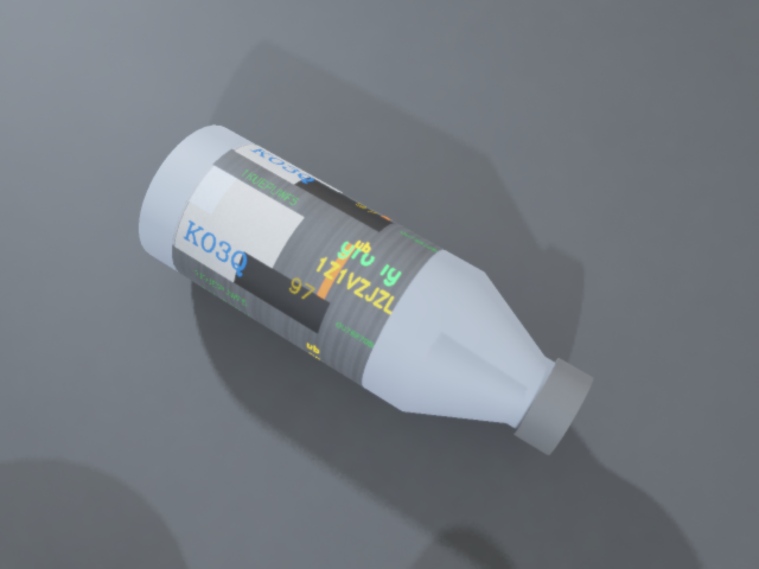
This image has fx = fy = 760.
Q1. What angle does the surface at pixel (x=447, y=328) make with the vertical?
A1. 65°.

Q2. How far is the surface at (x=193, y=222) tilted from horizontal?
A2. 37°.

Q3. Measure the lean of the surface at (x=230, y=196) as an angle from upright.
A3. 83°.

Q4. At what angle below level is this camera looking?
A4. 66°.

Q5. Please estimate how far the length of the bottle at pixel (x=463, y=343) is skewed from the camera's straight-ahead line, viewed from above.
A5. 57°.

